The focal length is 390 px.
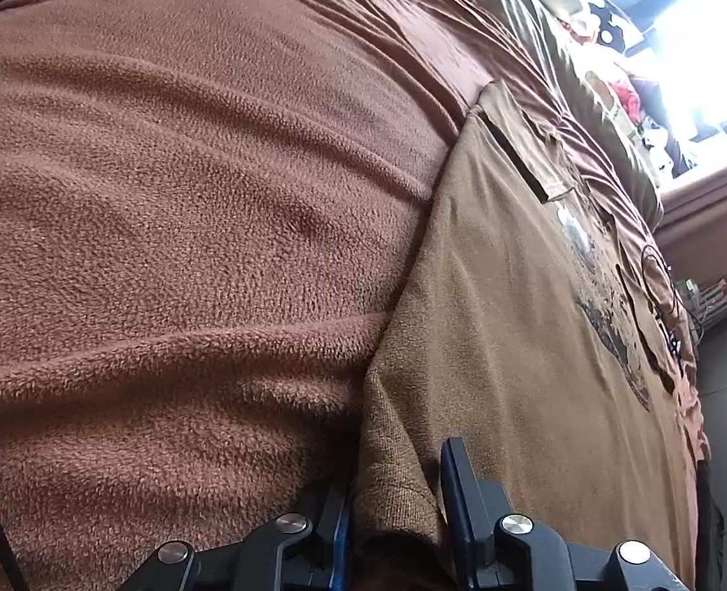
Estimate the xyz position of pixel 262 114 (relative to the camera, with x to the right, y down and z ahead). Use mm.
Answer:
(-43, -76, 149)

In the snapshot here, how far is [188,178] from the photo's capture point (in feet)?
0.384

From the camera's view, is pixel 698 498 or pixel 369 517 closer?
pixel 369 517

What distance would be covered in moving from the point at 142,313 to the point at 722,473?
1966mm

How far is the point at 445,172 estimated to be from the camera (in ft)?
0.762

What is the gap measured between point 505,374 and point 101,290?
0.529ft

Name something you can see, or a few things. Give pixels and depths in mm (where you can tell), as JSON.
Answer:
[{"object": "olive quilt", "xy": [531, 13]}, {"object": "brown fleece blanket", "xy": [154, 210], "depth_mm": 105}, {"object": "tan shirt", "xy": [524, 313], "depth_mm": 215}]

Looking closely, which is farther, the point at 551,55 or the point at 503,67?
the point at 551,55

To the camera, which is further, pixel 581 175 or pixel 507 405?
pixel 581 175

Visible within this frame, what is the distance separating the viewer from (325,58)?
21.6 cm

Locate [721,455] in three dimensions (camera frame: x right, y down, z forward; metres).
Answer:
(1.556, 0.640, 1.071)

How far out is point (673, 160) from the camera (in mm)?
1480

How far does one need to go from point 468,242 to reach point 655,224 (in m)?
1.343

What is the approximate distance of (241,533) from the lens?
7.9 centimetres

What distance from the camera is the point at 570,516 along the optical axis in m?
0.157

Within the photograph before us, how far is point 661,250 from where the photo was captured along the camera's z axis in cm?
150.3

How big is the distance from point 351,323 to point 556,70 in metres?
1.183

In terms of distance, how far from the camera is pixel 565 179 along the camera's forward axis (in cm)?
49.9
